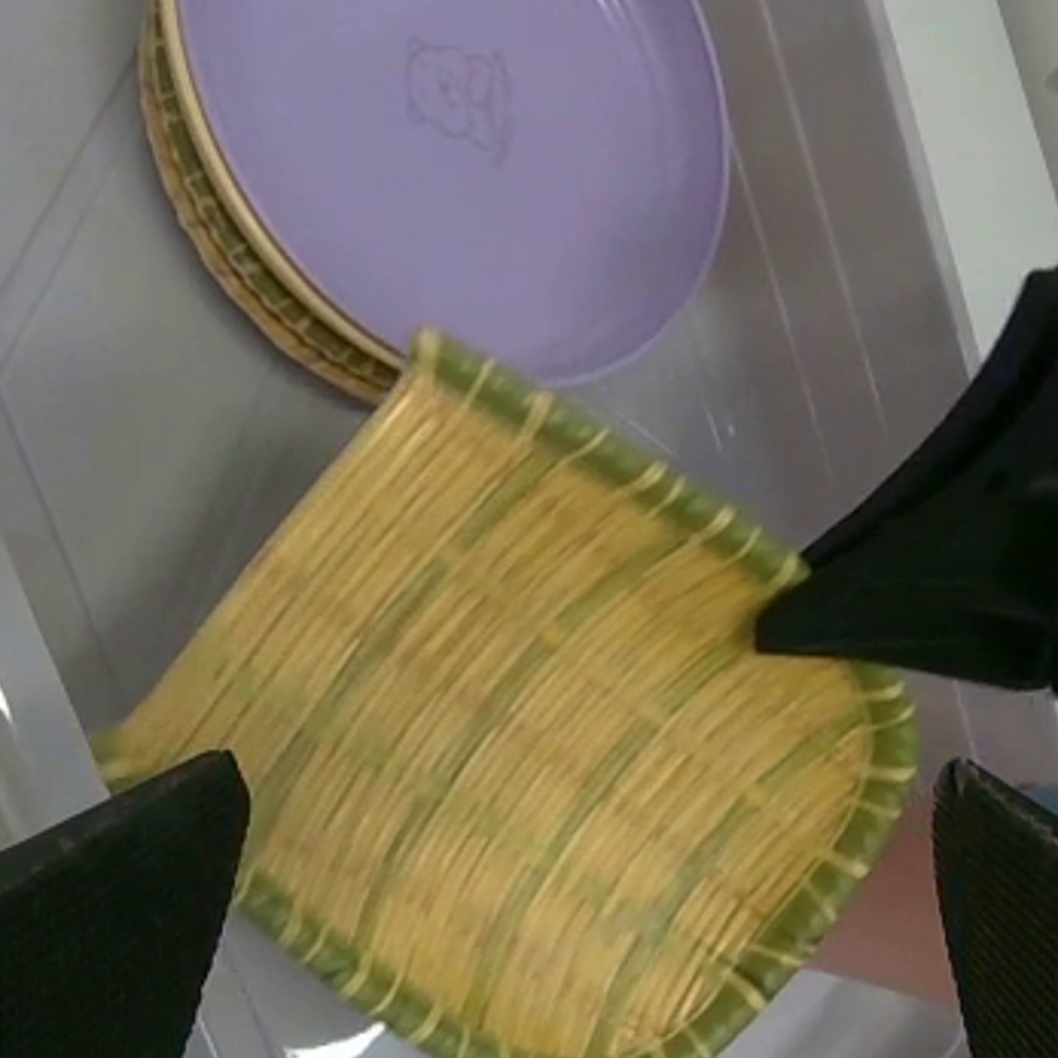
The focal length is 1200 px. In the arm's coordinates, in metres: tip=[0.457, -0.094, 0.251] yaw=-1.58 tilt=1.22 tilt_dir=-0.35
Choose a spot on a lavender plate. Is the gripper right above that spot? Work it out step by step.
Lavender plate: pixel (461, 96)
Where the gripper would land: (14, 829)
Error right in the image ≈ 0.095 m
Error up in the image ≈ 0.239 m
Image right, in the arm's axes = (cos(yaw), sin(yaw)) = (cos(-1.58), sin(-1.58)) = (-0.009, -1.000)
Image up, in the arm's axes = (-sin(yaw), cos(yaw)) = (1.000, -0.009)
Move = error right · image right + error up · image up = 0.095 · (-0.009, -1.000) + 0.239 · (1.000, -0.009) = (0.238, -0.097) m
Goal = tip + move = (0.457, -0.094) + (0.238, -0.097) = (0.695, -0.191) m
Length of the move = √(0.238² + (-0.097)²) = 0.257 m
Lined up (within 0.02 m)? 0.257 ≥ 0.02, so no
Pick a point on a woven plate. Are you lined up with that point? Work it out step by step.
Woven plate: pixel (562, 827)
Where the gripper would land: (14, 829)
Error right in the image ≈ 0.126 m
Error up in the image ≈ 0.004 m
Image right, in the arm's axes = (cos(yaw), sin(yaw)) = (cos(-1.58), sin(-1.58)) = (-0.009, -1.000)
Image up, in the arm's axes = (-sin(yaw), cos(yaw)) = (1.000, -0.009)
Move = error right · image right + error up · image up = 0.126 · (-0.009, -1.000) + 0.004 · (1.000, -0.009) = (0.003, -0.126) m
Goal = tip + move = (0.457, -0.094) + (0.003, -0.126) = (0.460, -0.220) m
Length of the move = √(0.003² + (-0.126)²) = 0.126 m
Lined up (within 0.02 m)? 0.126 ≥ 0.02, so no
